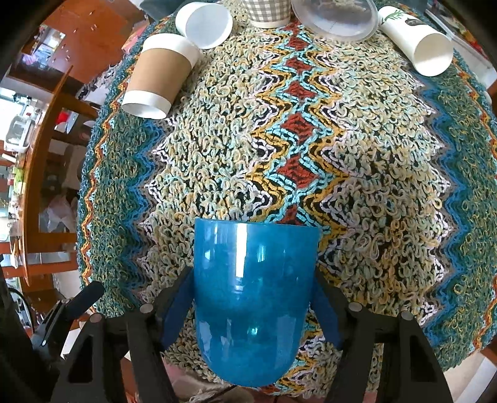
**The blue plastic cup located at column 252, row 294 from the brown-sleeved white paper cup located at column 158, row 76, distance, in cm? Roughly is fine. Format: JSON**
{"estimate_cm": 19}

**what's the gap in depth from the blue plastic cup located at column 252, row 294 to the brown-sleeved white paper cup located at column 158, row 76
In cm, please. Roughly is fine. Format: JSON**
{"estimate_cm": 4}

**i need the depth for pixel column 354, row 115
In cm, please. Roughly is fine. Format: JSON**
{"estimate_cm": 12}

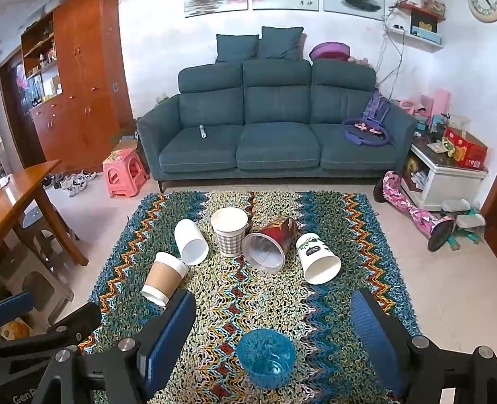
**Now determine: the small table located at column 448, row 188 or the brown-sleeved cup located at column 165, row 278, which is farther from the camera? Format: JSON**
{"estimate": "small table"}

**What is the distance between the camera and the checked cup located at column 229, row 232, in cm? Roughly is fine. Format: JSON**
{"estimate_cm": 45}

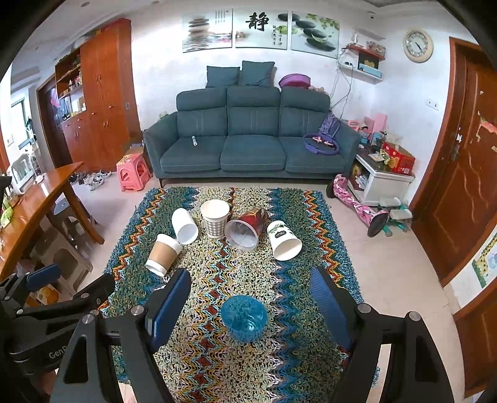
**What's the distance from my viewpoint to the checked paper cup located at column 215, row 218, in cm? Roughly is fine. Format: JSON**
{"estimate_cm": 44}

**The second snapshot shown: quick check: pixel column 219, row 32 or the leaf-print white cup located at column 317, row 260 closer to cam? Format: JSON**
{"estimate": "leaf-print white cup located at column 317, row 260"}

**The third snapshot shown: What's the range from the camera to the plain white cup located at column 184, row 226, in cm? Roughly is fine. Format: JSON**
{"estimate_cm": 45}

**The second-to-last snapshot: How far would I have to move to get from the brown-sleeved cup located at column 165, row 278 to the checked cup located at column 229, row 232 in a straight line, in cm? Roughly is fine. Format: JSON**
{"estimate_cm": 15}

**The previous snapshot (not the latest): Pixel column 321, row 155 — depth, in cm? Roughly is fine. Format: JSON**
{"estimate_cm": 160}

